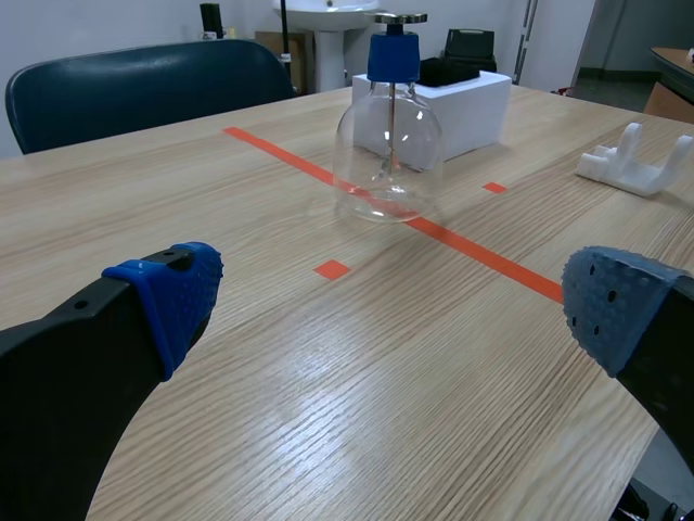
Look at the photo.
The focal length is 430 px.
### Distance of the spot at [26, 198] from the lens? Use inches.
About 15.4 inches.

### Along the viewing direction, how far away is the spot at [306, 18]? Use inches.
The camera is 88.1 inches from the spot at [306, 18].

### Camera-to-spot at [113, 84] range? Use inches.
The depth is 23.5 inches.

### From this vantage point, how far off is the spot at [501, 266]? Use inches.
Approximately 12.7 inches.

### The spot at [285, 217] is it farther from camera than the spot at [81, 81]?
No.

### How far does the spot at [26, 198] sit from the spot at [448, 92]? Use inches.
My estimate is 16.6 inches.

### Depth estimate for the spot at [448, 92], please. Use inches.
Somewhere near 17.2 inches.

